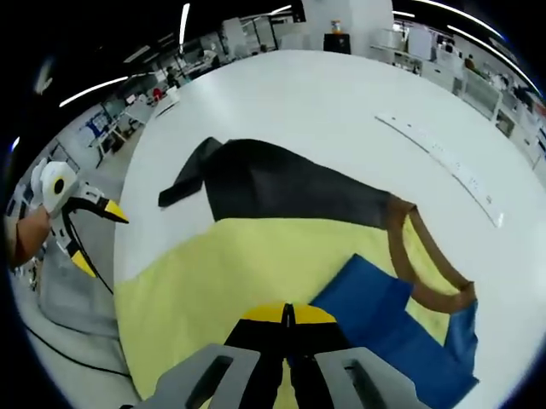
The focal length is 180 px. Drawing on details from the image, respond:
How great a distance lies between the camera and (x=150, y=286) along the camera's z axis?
17.7 centimetres

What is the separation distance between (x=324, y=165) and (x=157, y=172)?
1.113ft

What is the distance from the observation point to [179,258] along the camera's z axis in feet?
0.616

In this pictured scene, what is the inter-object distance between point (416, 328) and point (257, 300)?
0.151 m

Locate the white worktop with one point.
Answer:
[324,111]

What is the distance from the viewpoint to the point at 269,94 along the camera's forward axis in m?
0.402

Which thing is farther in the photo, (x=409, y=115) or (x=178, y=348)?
(x=409, y=115)

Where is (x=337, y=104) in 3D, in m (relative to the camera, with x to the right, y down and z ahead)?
(0.114, -0.239, 0.311)

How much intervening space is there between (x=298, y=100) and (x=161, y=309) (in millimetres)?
454

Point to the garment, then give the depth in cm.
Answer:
(256, 264), 16.9 cm

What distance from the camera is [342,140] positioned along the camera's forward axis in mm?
247

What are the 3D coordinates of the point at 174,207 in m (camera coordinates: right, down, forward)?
(-0.166, -0.017, 0.243)

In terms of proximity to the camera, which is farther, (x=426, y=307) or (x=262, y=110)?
(x=262, y=110)

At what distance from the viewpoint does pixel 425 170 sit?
19.1 centimetres

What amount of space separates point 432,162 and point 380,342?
0.255 metres

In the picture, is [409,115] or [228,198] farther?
[409,115]

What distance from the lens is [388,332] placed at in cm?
11.1

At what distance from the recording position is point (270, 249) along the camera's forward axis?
0.175 meters

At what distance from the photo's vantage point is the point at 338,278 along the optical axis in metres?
0.145
